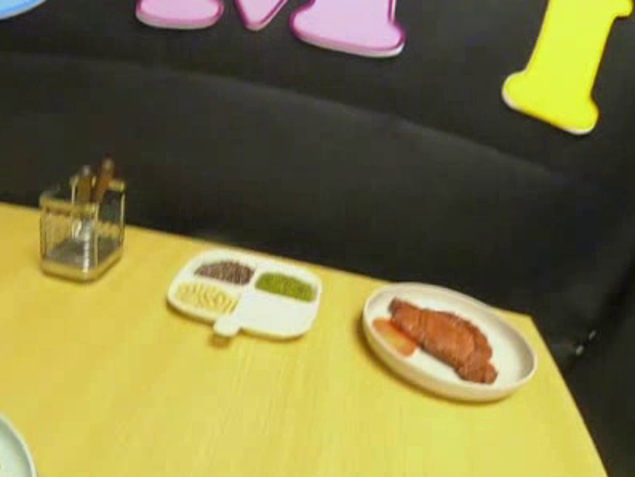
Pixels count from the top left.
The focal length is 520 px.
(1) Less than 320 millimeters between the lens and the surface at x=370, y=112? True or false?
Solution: False.
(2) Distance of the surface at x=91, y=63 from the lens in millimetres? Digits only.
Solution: 671
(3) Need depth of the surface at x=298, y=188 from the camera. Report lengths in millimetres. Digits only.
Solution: 748
